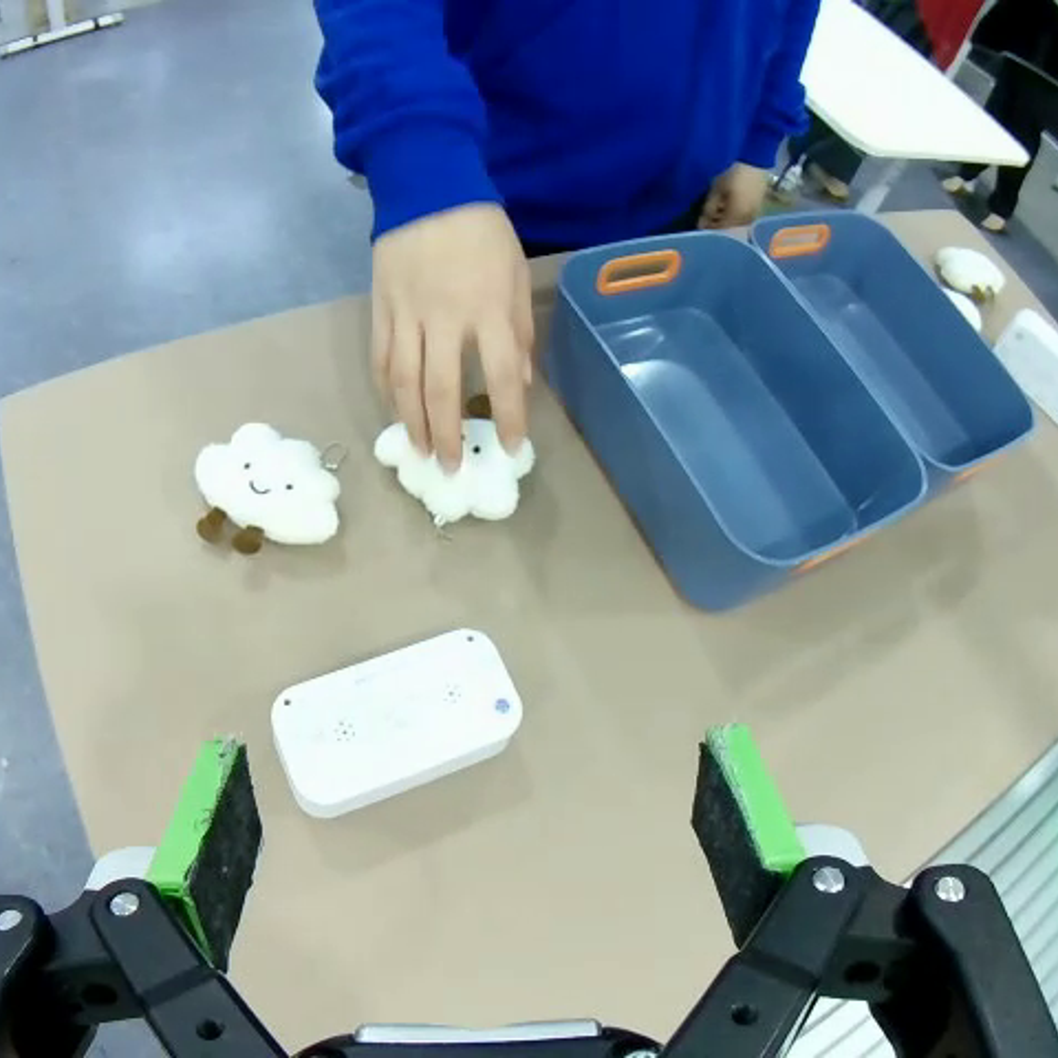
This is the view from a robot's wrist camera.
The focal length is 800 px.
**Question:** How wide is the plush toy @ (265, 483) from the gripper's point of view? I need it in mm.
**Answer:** 92 millimeters

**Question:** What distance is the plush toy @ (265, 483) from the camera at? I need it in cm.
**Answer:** 49.6 centimeters

